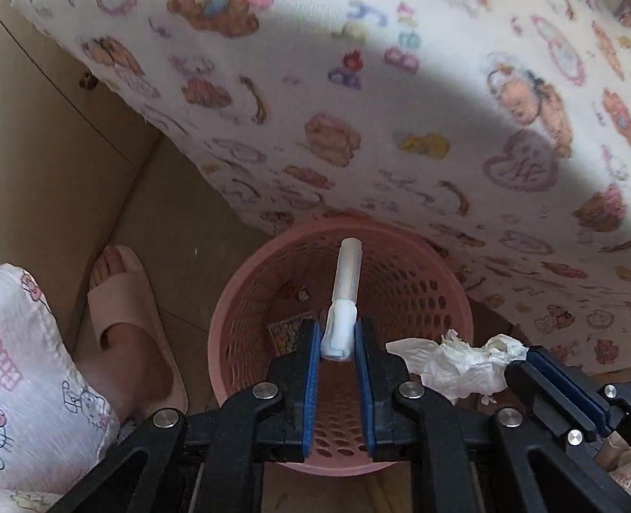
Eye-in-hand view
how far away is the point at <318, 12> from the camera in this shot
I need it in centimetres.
6.8 centimeters
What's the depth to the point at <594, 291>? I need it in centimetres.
16.8 centimeters
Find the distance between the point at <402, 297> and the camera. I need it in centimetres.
38.5 centimeters
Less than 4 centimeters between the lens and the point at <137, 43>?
no
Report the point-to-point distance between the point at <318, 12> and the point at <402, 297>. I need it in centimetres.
35.4 centimeters
